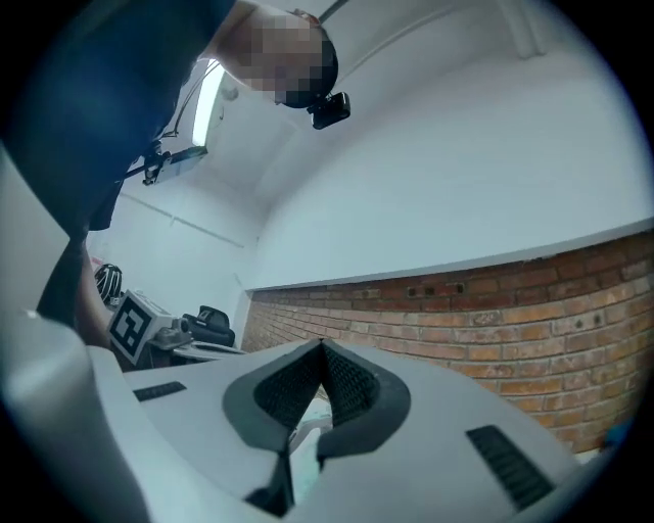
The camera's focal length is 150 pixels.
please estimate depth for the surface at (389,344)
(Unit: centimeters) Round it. Approximately 59 cm.
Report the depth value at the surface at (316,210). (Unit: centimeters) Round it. Approximately 125 cm.
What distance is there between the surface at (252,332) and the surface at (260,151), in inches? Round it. Approximately 98 in.
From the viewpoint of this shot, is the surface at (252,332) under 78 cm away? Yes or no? No.
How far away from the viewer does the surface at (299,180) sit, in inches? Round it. Approximately 79 in.
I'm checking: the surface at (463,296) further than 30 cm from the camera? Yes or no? Yes.
